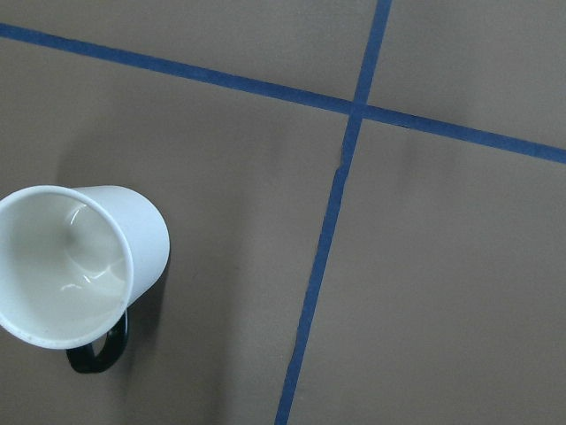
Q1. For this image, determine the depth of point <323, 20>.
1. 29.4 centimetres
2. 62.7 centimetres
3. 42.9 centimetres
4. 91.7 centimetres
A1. 1

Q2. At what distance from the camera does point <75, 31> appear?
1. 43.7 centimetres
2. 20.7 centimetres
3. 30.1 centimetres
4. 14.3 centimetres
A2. 3

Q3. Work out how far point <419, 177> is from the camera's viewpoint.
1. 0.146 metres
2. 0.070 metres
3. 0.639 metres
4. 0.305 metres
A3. 4

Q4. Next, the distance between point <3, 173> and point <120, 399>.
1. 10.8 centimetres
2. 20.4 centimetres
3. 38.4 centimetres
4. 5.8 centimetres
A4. 2

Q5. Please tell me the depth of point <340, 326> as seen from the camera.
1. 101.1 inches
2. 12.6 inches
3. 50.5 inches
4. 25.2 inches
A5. 2

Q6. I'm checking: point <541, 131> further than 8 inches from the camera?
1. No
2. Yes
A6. 2

